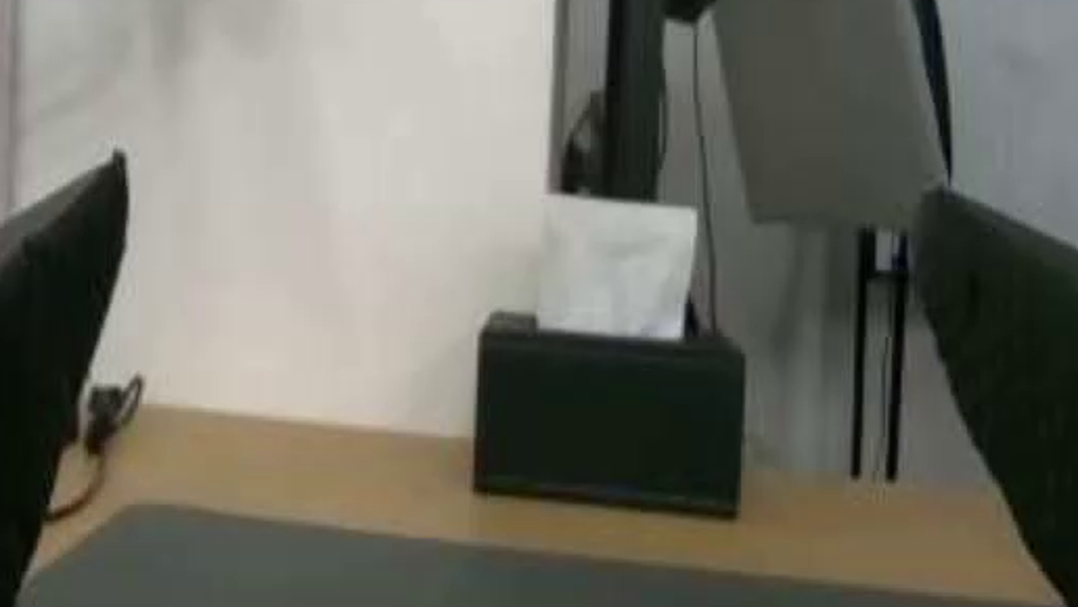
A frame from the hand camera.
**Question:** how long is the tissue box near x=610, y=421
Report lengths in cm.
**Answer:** 19.7

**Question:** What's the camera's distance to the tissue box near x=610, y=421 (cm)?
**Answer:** 76.5

